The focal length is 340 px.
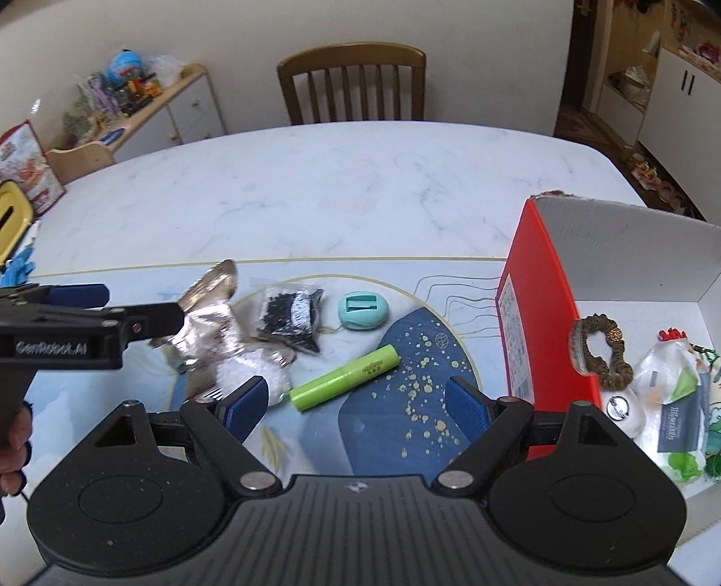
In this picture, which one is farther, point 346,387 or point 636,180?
point 636,180

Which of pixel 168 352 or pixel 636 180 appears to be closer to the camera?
pixel 168 352

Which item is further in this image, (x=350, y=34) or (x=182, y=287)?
(x=350, y=34)

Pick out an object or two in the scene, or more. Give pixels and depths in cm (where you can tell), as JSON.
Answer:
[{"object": "sideboard", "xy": [148, 104], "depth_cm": 72.9}, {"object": "red box", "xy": [536, 310], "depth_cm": 17.9}, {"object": "yellow container", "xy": [11, 214]}, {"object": "lime green tube", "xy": [345, 377], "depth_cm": 22.5}, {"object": "foil packet", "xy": [211, 306], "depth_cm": 23.4}, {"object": "brown scrunchie", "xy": [602, 350]}]

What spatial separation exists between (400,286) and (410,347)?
58 mm

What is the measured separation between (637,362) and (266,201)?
0.424 metres

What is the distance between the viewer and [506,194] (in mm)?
350

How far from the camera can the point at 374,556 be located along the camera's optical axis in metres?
0.039

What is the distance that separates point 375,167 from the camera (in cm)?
39.9

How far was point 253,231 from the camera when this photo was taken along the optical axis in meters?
0.349

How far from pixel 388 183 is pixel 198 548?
38.6 cm

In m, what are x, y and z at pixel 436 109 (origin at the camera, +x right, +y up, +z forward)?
(0.283, 0.678, 1.038)

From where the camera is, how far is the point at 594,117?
1.980m

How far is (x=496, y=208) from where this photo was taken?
1.107 ft

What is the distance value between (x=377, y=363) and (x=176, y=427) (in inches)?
6.50

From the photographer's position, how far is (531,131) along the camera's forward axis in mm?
1052

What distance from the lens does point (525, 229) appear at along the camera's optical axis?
0.191 m

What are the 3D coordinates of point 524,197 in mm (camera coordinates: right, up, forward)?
(195, 120, 346)
